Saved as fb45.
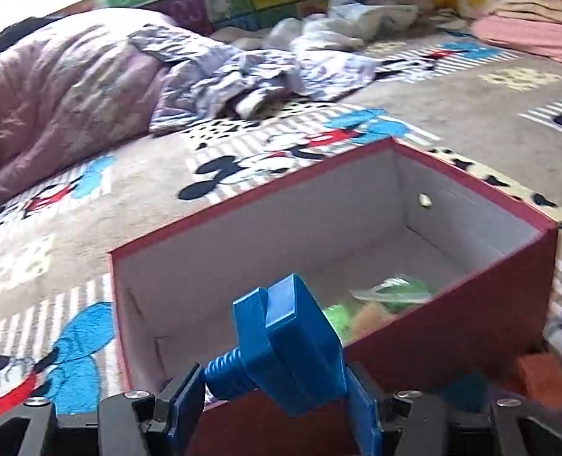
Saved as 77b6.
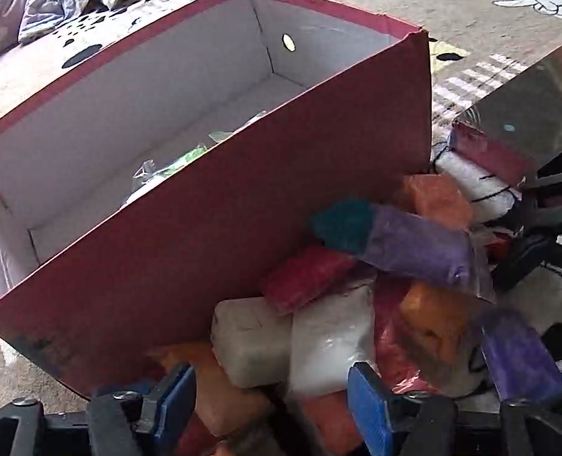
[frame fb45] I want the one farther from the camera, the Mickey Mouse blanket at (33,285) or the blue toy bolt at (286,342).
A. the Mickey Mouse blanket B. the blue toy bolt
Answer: A. the Mickey Mouse blanket
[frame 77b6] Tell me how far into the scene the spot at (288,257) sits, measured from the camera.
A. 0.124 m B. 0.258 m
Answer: B. 0.258 m
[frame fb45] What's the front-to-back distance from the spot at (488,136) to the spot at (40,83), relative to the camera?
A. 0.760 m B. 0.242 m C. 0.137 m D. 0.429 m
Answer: D. 0.429 m
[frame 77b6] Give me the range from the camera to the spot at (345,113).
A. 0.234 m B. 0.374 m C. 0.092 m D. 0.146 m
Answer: A. 0.234 m
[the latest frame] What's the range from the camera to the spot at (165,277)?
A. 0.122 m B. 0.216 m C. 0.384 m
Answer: B. 0.216 m
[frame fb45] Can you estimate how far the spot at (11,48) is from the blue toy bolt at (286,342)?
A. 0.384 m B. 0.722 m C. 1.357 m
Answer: C. 1.357 m
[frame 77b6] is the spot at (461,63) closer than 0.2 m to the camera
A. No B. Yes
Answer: A. No
